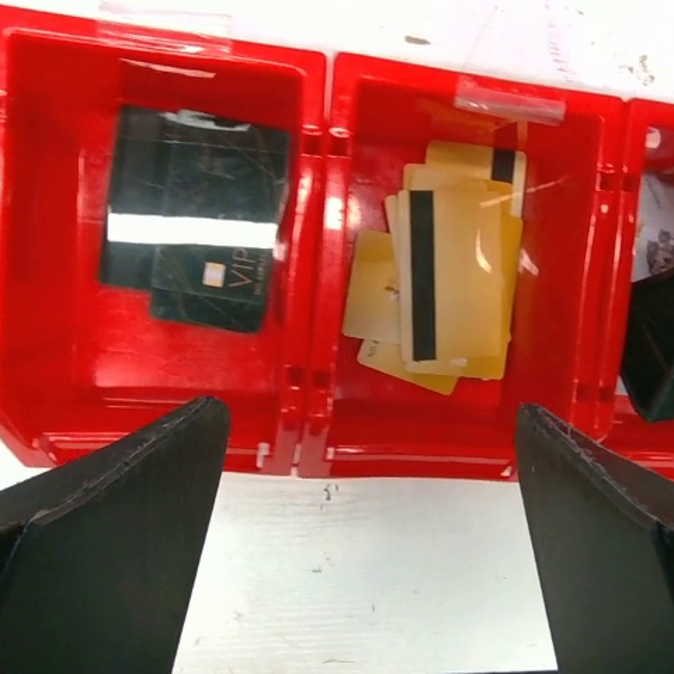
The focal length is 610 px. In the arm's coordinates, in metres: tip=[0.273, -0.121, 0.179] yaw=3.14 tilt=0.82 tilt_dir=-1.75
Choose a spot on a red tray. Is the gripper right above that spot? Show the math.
Red tray: pixel (87, 368)
Going straight down, the gripper lands at: (332, 367)
Error right in the image ≈ -0.114 m
Error up in the image ≈ -0.008 m
Image right, in the arm's axes = (cos(yaw), sin(yaw)) = (cos(3.14), sin(3.14)) = (-1.000, 0.002)
Image up, in the arm's axes = (-sin(yaw), cos(yaw)) = (-0.002, -1.000)
Move = error right × image right + error up × image up = -0.114 × (-1.000, 0.002) + (-0.008) × (-0.002, -1.000) = (0.114, 0.008) m
Goal = tip + move = (0.273, -0.121) + (0.114, 0.008) = (0.387, -0.113) m
Length of the move = √(0.114² + 0.008²) = 0.114 m
Lined up (within 0.02 m)? 0.114 ≥ 0.02, so no
